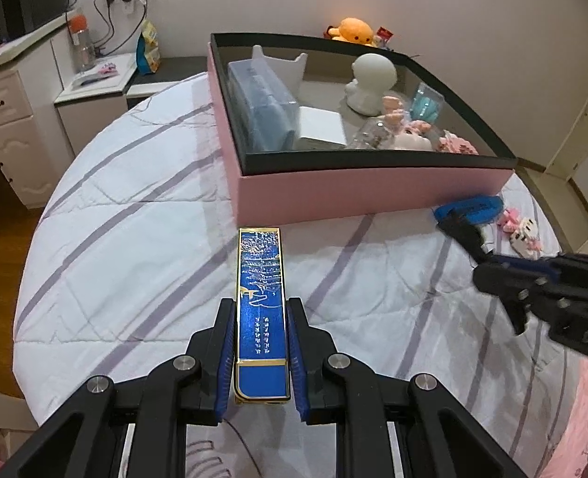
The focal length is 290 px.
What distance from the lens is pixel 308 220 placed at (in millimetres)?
195

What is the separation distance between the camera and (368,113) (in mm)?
285

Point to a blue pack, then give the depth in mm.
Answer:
(264, 107), 165 mm

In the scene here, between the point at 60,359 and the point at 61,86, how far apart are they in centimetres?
114.4

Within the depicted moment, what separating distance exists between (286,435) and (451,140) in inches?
11.48

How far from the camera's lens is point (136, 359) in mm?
121

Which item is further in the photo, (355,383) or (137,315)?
(137,315)

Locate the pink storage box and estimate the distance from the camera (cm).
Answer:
(358,189), 18.4 cm

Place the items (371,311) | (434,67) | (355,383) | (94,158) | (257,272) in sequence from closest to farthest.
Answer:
(355,383) < (257,272) < (371,311) < (94,158) < (434,67)

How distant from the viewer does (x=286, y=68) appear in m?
0.238

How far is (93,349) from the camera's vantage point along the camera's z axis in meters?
0.116

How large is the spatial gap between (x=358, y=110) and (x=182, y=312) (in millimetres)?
263

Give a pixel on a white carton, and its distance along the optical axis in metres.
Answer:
[321,126], 0.222 metres

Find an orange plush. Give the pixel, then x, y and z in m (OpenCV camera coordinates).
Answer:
(354,31), at (0.265, -0.801, 0.899)

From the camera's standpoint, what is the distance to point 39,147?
2.202ft

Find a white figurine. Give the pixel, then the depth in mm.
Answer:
(372, 82), 260 mm

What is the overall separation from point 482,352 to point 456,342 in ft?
0.086

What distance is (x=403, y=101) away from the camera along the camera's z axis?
0.350 metres

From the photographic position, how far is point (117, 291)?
13.8cm

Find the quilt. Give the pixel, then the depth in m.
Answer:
[133, 253], 0.154 m

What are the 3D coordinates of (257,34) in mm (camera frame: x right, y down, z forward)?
(-34, -234, 270)

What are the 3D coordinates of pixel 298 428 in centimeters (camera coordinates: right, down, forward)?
(0.5, 9.1, 11.9)

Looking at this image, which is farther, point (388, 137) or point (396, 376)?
point (388, 137)
